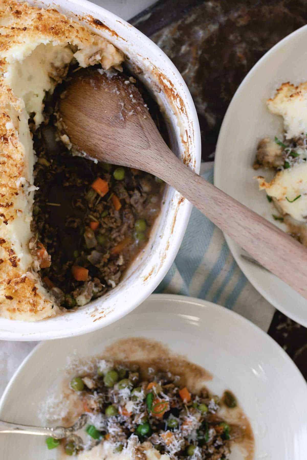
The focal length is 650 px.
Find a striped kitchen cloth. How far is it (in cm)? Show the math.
Position in the image: (214, 270)
Endpoints: (201, 163), (263, 329)
Apparent size = √((263 - 201)² + (329 - 163)²) = 177 px
True size ≈ 14.5 cm
Depth = focal length · true size / apparent size = 650 · 14.5 / 177 = 53.2 cm
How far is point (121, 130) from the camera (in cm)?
42.8
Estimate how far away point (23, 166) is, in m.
0.41
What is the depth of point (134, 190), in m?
0.48
